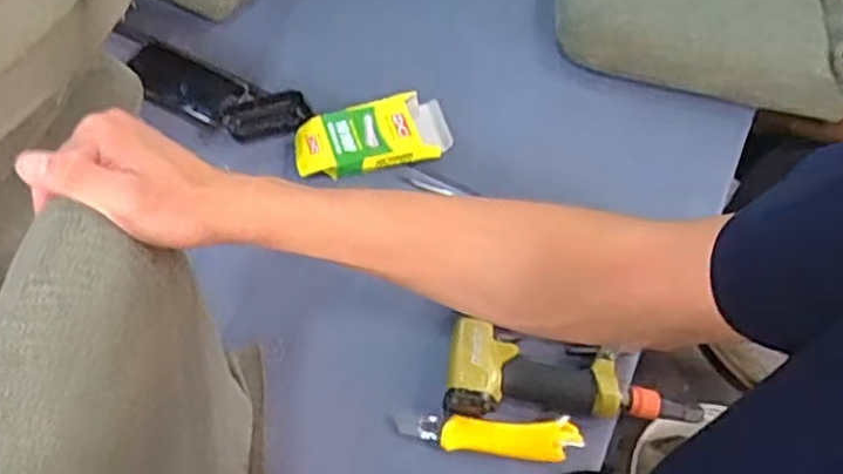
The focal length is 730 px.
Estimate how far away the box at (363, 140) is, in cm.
88.3
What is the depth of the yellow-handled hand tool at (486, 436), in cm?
71.0
